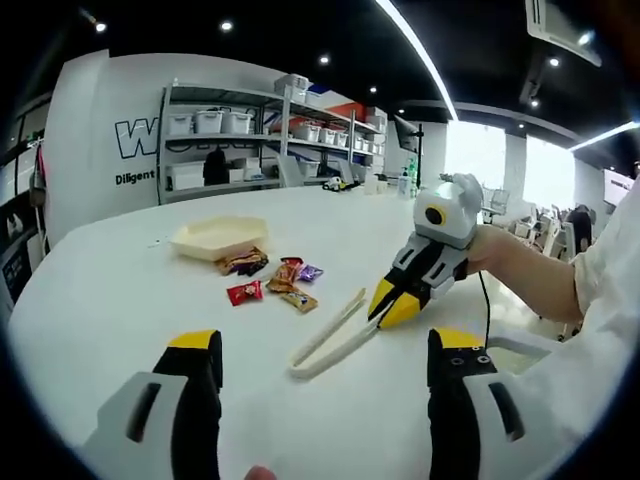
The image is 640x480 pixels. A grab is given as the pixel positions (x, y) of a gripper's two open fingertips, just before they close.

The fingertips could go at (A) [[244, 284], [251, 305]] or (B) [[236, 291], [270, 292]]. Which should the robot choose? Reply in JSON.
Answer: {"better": "A", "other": "finger_hits_object"}

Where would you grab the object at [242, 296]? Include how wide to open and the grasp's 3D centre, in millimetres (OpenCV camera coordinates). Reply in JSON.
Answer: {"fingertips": [[245, 281], [248, 308]], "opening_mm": 62, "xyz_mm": [-97, 68, 246]}

